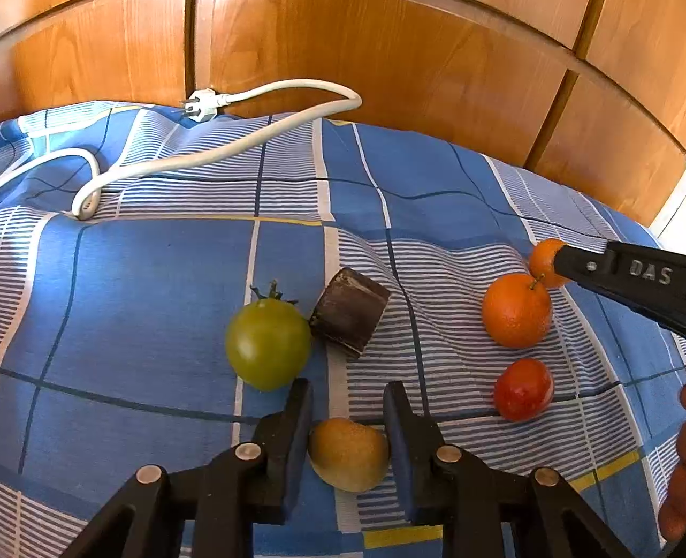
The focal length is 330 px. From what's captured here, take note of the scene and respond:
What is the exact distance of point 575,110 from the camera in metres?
0.286

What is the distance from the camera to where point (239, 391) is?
11.7 cm

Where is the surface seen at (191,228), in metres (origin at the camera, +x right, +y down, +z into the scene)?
(-0.079, -0.027, 0.158)

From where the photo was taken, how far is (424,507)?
6.1 centimetres

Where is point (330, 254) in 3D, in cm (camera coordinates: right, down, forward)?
(-0.6, -1.2, 16.8)

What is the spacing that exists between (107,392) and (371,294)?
115mm

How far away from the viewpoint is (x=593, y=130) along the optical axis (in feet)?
0.995

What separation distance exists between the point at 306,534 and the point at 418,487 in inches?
1.98

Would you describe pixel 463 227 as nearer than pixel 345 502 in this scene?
No

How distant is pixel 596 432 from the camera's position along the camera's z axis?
0.401ft

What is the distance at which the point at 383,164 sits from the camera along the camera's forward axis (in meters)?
0.247

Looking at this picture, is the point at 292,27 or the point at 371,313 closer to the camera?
the point at 371,313

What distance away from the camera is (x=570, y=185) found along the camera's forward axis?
1.207 ft

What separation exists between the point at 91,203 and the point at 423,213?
22.4 centimetres

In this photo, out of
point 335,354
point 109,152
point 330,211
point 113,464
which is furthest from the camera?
point 109,152

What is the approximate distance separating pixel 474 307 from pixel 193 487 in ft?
0.507

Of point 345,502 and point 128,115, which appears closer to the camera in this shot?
point 345,502

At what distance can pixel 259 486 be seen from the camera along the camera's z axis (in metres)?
0.065

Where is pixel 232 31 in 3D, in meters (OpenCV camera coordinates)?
(-0.098, -0.223, 0.220)

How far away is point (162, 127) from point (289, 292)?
207mm

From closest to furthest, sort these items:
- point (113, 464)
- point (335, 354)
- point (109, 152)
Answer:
point (113, 464) < point (335, 354) < point (109, 152)

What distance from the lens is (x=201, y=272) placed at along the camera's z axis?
0.474 feet

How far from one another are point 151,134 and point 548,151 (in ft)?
1.404
